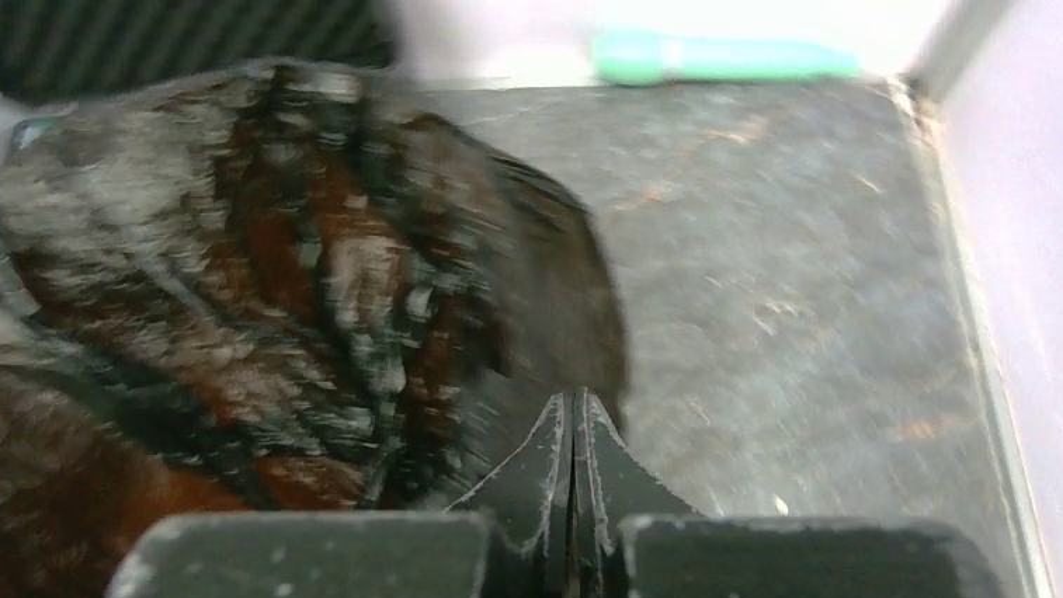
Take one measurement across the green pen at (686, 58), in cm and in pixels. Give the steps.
Actual size ≈ 23.7 cm
Edges: (593, 58), (855, 58)
Size in pixels = 855 - 593 = 262 px
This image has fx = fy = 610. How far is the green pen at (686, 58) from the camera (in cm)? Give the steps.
Distance = focal length × actual size / size in pixels = 610 × 23.7 / 262 = 55.2 cm
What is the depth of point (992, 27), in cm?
47.8
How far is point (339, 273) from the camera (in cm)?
28.7
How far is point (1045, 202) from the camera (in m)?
0.420
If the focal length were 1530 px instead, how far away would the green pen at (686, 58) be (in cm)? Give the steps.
Distance = focal length × actual size / size in pixels = 1530 × 23.7 / 262 = 138.4 cm
